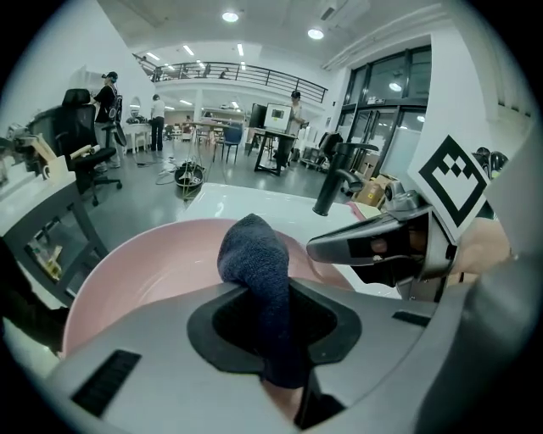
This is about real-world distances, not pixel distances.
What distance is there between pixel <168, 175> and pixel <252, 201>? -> 181.7cm.
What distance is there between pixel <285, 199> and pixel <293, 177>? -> 250.6cm.
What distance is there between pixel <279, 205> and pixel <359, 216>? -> 27.3cm.
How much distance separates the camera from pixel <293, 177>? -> 268.9cm.
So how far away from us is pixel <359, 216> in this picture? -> 37.3cm.
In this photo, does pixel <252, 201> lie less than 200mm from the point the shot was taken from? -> No.
